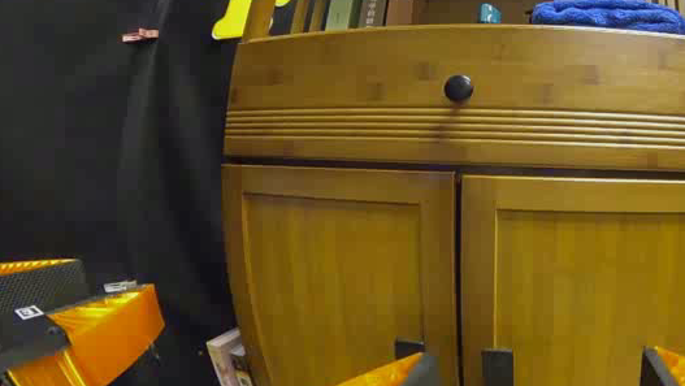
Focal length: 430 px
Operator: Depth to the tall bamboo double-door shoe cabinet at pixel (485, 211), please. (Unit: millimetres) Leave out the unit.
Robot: 331
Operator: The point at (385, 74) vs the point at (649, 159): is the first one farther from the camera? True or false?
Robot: True
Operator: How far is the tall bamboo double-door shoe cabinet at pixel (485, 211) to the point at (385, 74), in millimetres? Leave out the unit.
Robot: 167
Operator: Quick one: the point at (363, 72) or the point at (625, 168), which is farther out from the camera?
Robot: point at (363, 72)
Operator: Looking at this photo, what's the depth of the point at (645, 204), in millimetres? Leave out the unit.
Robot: 270
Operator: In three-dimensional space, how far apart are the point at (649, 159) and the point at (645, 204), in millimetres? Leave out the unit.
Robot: 45
